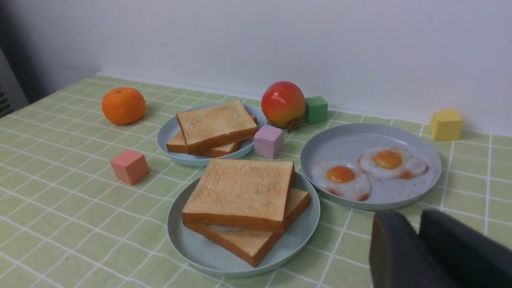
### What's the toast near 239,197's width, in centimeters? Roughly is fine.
I'd estimate 12 centimeters.

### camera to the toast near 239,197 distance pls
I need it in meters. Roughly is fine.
Maybe 0.43 meters.

